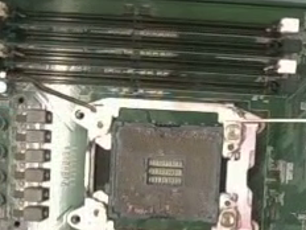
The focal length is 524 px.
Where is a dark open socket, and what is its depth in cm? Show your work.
Pixel: (165, 173)
Edge pixels: (111, 169), (220, 174)
Apparent size = sqrt((220 - 111)**2 + (174 - 169)**2) = 109 px
True size ~ 5.9 cm
Distance from the camera = focal length * true size / apparent size = 524 * 5.9 / 109 = 28.4 cm
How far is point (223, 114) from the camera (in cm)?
28.2
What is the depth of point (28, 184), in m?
0.282
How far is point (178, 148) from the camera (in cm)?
28.1
